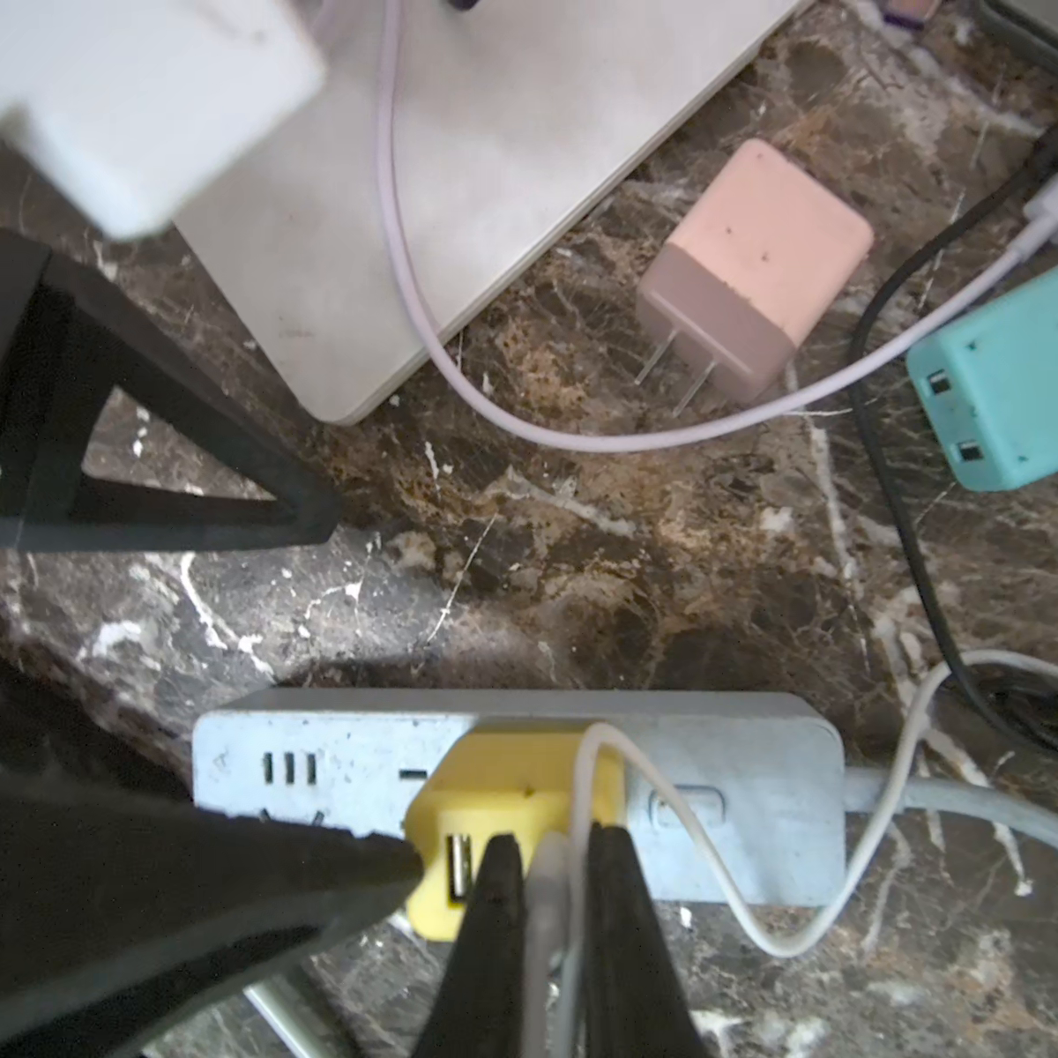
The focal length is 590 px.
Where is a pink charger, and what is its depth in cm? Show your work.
Position in the image: (751, 270)
Edge pixels: (668, 239), (803, 341)
Span in pixels = √((803 - 668)² + (341 - 239)²) = 169 px
Real span ≈ 4.0 cm
Depth = focal length · real span / span in pixels = 590 · 4.0 / 169 = 14.0 cm
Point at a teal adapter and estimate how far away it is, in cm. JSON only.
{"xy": [1057, 372], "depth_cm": 13.6}
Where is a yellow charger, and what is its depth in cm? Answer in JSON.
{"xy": [499, 787], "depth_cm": 11.3}
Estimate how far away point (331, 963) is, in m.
0.19
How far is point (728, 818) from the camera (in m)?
0.15
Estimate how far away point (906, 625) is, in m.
0.17
